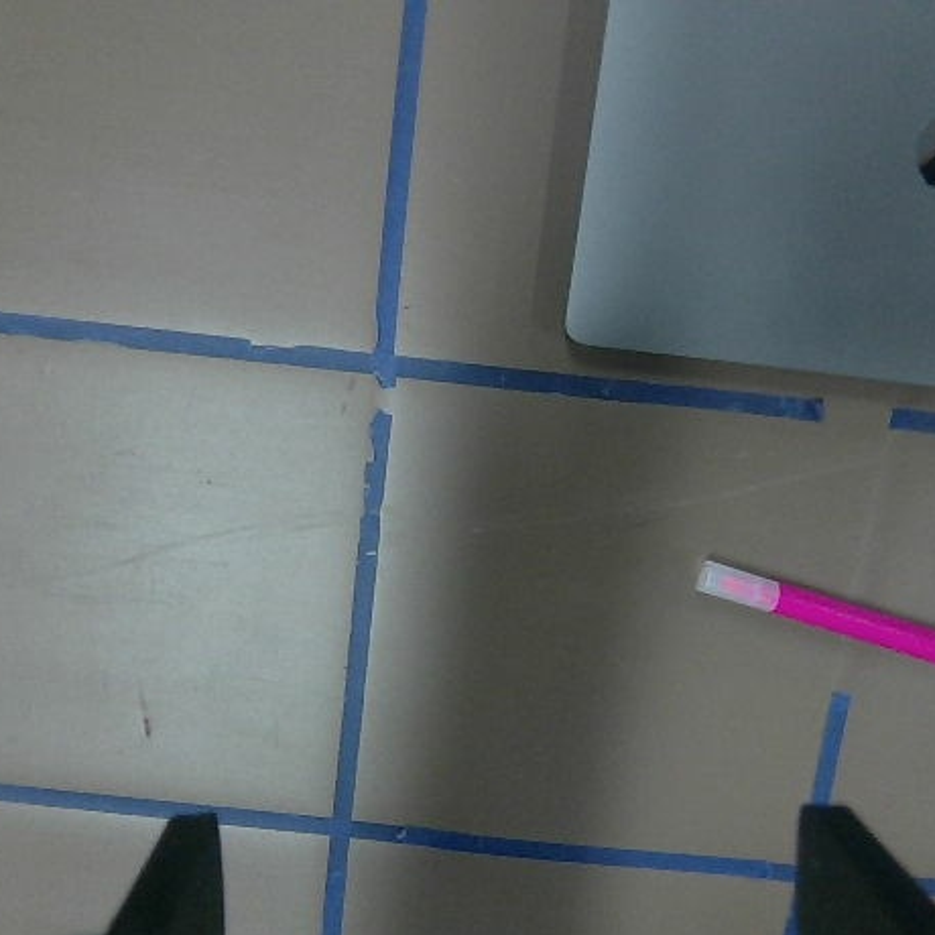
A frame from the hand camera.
Prompt: In gripper-forward terms, how far away is the magenta pen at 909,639 from the tips? Use centimetres. Leave out the unit.
Response: 29.6

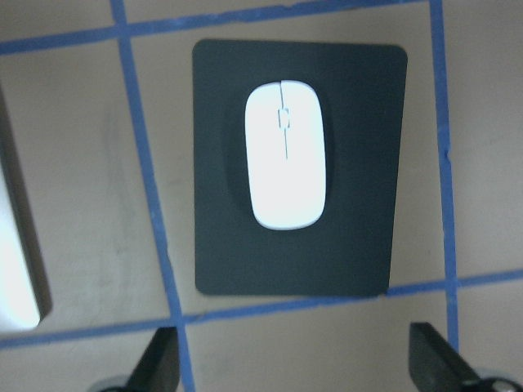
Prompt: In gripper-forward terms, how far away is the white mouse at 283,122 from the tips? Use centimetres. Leave out the unit.
Response: 14.7

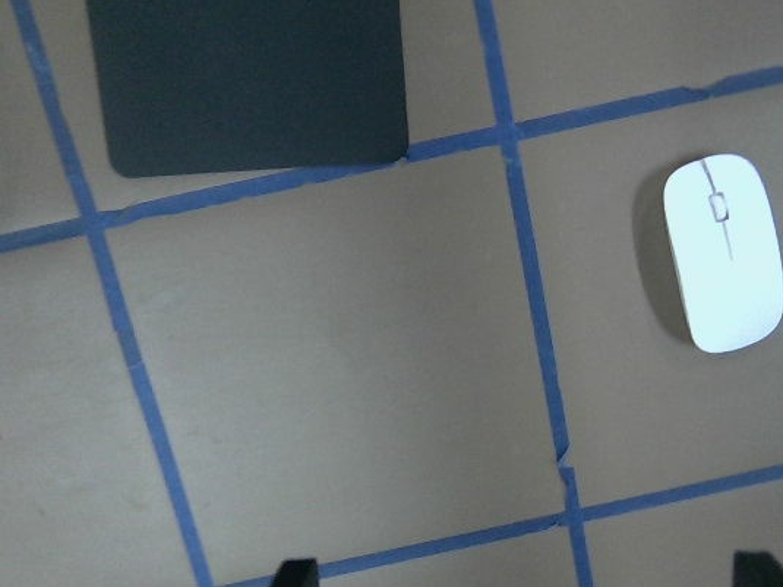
Prompt: In gripper-forward terms, how far away is the white mouse from the tips? Use centimetres. Leave out the unit.
Response: 22.6

